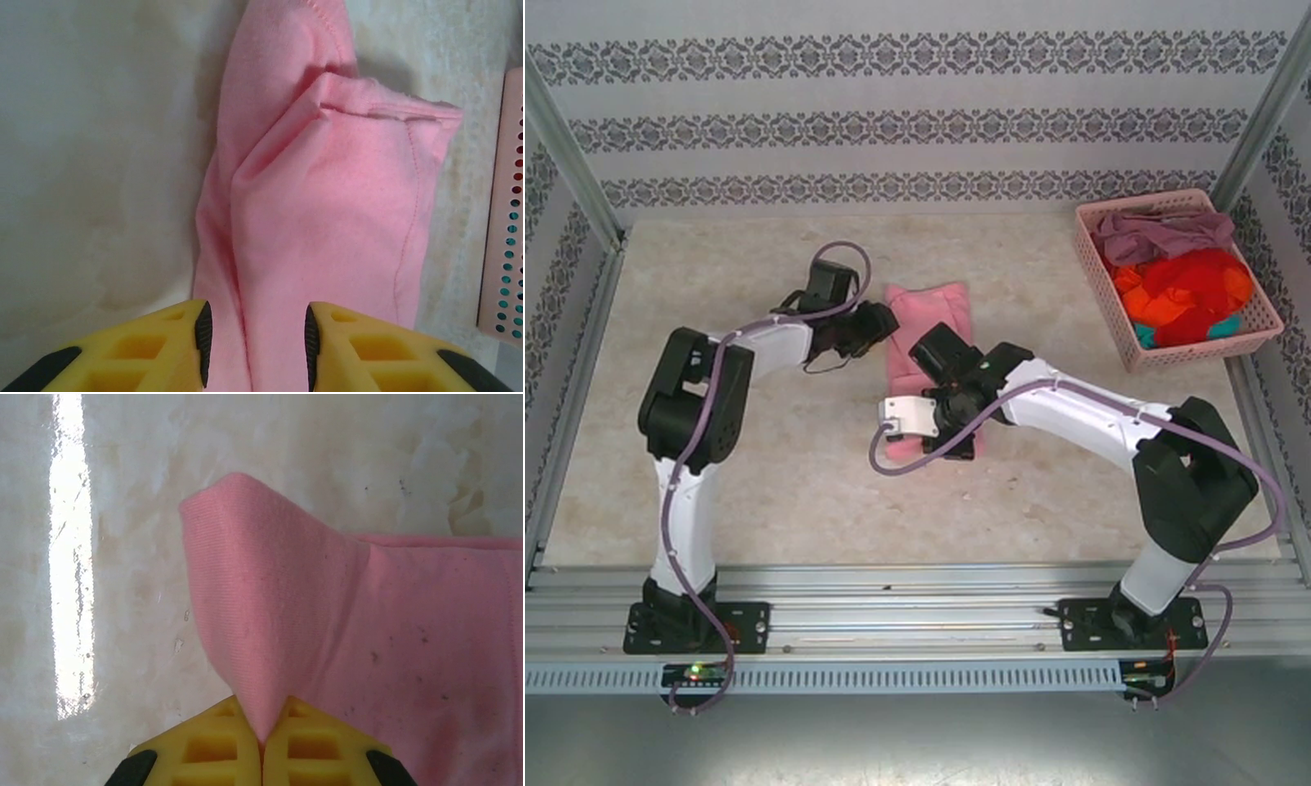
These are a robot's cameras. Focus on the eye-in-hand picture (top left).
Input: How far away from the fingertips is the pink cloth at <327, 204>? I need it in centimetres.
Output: Something like 4.6 cm.
